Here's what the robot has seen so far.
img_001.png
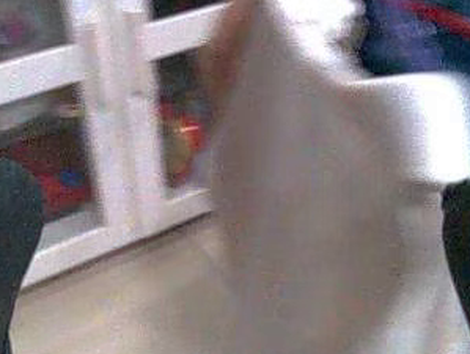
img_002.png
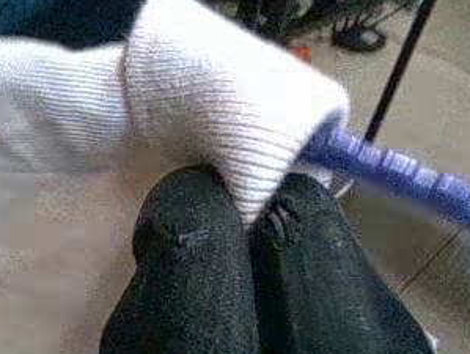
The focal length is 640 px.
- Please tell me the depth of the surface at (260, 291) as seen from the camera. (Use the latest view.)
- about 7.3 centimeters
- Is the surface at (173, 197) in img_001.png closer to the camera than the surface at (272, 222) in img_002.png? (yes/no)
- no
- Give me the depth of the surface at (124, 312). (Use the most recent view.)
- about 6.8 centimeters
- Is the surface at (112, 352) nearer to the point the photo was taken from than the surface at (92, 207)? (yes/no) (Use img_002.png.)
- yes
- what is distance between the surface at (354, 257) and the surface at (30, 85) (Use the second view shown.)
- about 5.9 centimeters
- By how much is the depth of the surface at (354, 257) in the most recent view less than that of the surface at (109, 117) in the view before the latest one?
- 94.2 centimeters
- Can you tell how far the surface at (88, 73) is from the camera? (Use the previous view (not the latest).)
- about 95.4 centimeters
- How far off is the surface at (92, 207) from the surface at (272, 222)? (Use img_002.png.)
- about 4.5 centimeters
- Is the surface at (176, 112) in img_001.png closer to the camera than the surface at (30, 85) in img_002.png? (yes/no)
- no
